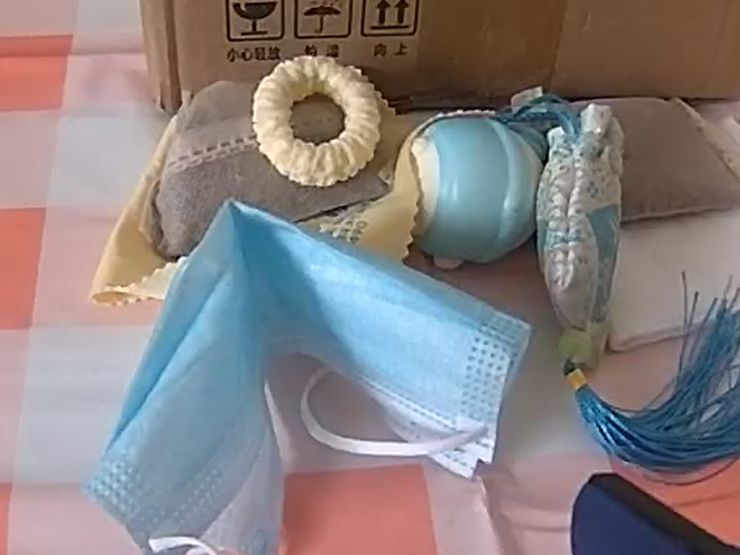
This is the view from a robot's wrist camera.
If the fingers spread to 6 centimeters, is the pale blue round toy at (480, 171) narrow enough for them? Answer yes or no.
Yes.
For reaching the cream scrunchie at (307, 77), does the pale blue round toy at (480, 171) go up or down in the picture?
Up.
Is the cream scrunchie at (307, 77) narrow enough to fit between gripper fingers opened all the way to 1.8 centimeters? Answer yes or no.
No.
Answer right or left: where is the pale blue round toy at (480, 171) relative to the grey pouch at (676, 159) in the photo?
Left.
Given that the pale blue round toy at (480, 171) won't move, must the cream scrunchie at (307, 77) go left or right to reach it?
Right.
